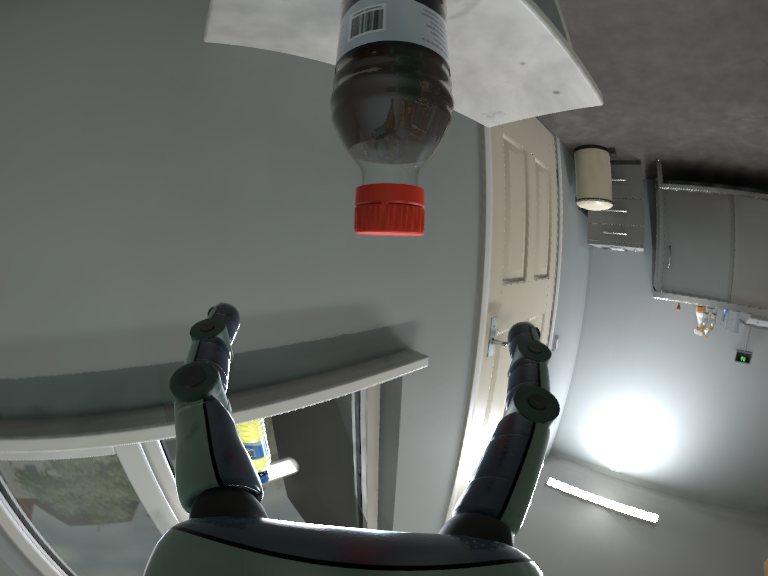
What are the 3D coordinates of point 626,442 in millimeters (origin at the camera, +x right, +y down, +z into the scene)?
(2201, 1402, 1774)

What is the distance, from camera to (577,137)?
50.33 inches

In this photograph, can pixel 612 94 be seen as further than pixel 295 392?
Yes

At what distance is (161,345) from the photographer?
36.8 cm

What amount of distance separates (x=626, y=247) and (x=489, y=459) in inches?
86.23

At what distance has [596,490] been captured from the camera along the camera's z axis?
1721 millimetres

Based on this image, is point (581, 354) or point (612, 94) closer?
point (612, 94)

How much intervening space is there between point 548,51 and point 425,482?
116.1 cm

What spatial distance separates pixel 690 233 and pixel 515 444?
7.126 ft

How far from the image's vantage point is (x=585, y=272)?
2.046 m

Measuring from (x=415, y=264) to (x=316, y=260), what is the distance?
0.263m

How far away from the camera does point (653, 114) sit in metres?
0.761

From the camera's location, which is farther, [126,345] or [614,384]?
[614,384]

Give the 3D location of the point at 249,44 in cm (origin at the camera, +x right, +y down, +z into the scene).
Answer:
(-12.4, -22.5, 18.7)

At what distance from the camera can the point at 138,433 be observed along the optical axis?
0.295 metres

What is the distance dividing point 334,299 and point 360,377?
16.3cm

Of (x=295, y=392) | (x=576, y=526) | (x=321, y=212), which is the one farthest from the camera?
(x=576, y=526)

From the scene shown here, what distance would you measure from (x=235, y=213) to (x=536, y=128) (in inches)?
54.57

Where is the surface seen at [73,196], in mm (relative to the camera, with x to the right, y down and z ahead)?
(-454, -134, 243)

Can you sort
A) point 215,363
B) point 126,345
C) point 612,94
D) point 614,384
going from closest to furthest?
point 215,363, point 126,345, point 612,94, point 614,384

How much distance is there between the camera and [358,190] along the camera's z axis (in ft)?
0.404

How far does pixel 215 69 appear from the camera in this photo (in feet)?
1.137

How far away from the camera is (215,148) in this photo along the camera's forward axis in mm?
384
